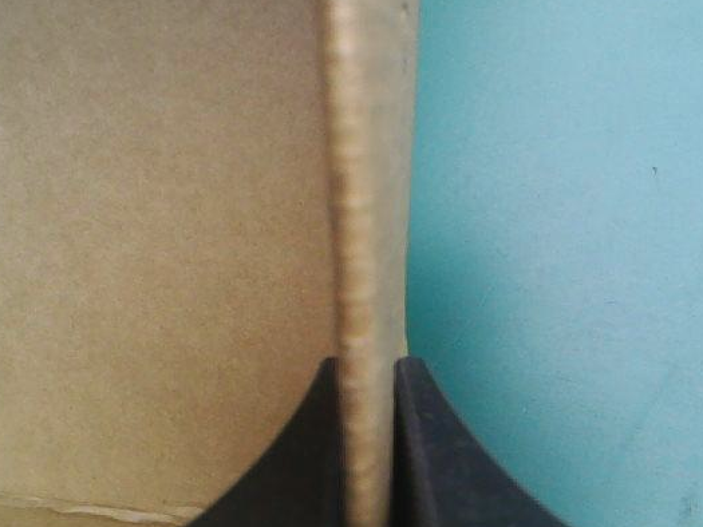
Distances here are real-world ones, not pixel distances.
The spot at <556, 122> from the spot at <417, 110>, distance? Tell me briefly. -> Best guess: 2.7 in.
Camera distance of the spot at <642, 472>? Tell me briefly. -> 11.0 in.
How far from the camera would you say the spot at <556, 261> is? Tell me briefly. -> 12.0 in, roughly.
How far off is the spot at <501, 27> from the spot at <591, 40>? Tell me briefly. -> Around 1.8 in.
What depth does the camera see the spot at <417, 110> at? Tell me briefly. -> About 13.3 in.
